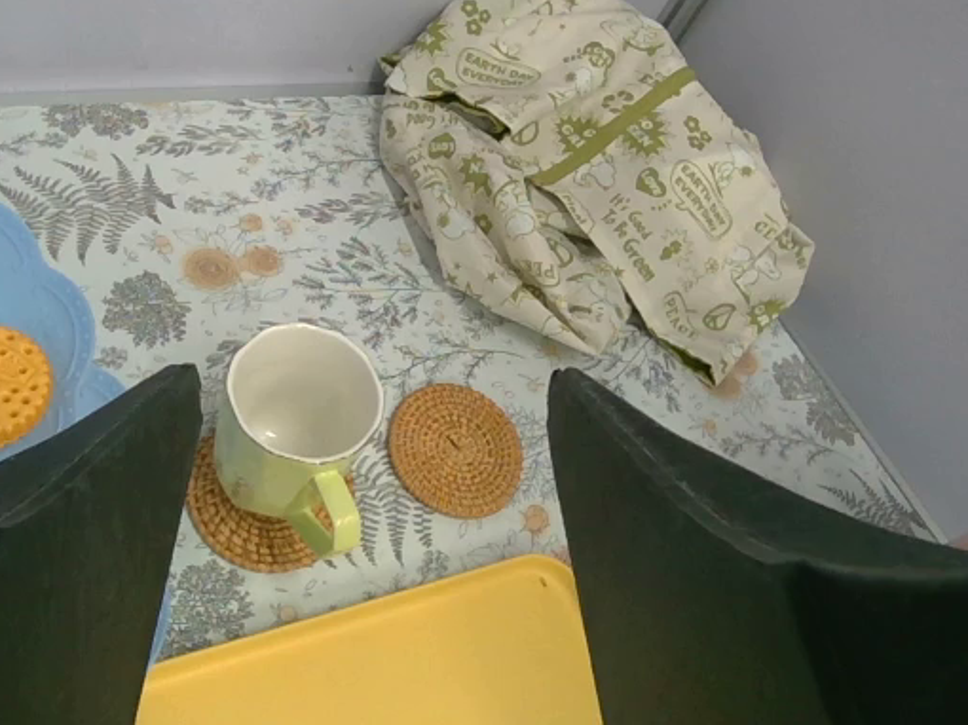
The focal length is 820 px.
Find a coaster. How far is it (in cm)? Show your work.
Pixel: (452, 435)
Endpoints: (455, 386), (455, 517)
Size in pixels = 517 - 386 = 131 px
Actual size ≈ 9.6 cm
Distance from the camera = focal length * actual size / size in pixels = 820 * 9.6 / 131 = 60.1 cm
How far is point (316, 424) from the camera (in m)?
0.49
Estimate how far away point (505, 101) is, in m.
0.71
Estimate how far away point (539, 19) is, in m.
0.77
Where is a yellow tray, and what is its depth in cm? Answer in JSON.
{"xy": [458, 650], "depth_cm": 48.4}
